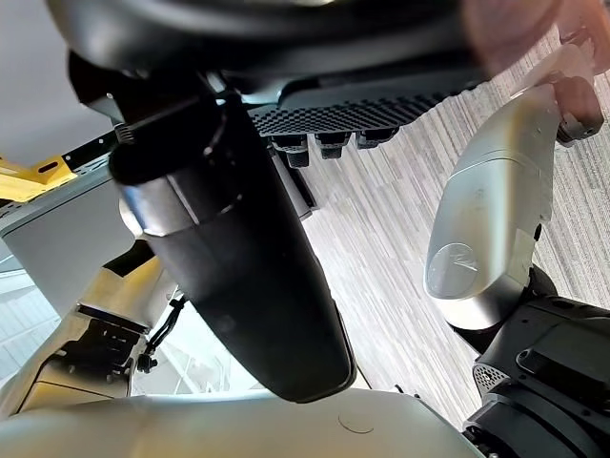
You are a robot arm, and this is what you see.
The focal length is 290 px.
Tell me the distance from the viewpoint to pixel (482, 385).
Pixel (482, 385) lies at roughly 23.0 cm from the camera.
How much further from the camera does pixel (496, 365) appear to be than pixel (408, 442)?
The depth of pixel (496, 365) minus the depth of pixel (408, 442) comes out to 6.7 cm.
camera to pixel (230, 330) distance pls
The depth of pixel (230, 330) is 6.2 cm.
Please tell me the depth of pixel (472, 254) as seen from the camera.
Pixel (472, 254) is at a depth of 25.0 cm.
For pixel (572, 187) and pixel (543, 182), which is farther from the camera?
Of pixel (572, 187) and pixel (543, 182), the camera is farther from pixel (572, 187).
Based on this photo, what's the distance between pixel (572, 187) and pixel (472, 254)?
The 3D distance between pixel (572, 187) and pixel (472, 254) comes to 60.6 cm.
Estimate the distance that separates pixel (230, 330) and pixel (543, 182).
The 3D distance between pixel (230, 330) and pixel (543, 182) comes to 35.1 cm.
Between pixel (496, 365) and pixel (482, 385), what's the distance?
Measured point to point, pixel (496, 365) and pixel (482, 385) are 2.7 cm apart.
